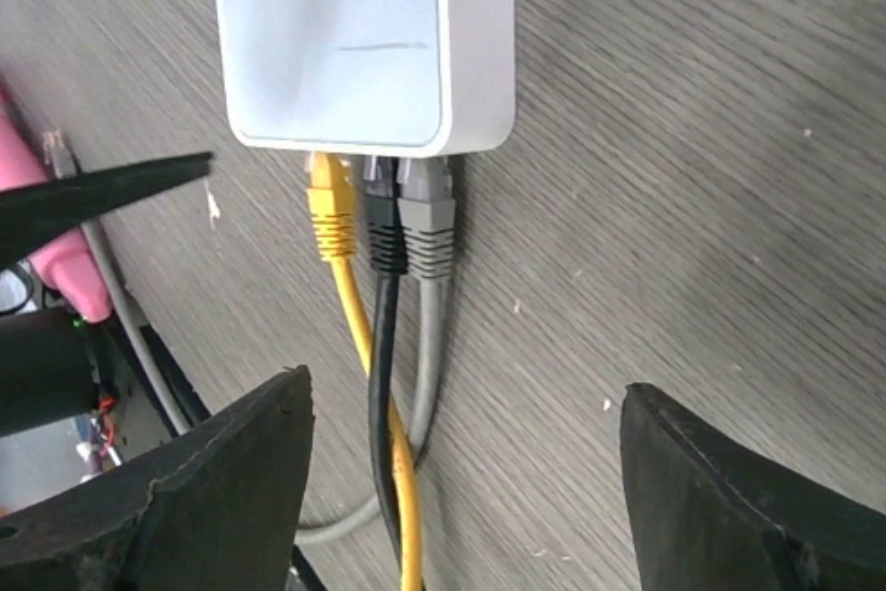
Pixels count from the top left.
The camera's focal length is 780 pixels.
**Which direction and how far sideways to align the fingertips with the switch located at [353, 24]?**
left: 2.7 centimetres

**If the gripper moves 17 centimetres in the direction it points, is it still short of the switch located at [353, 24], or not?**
no

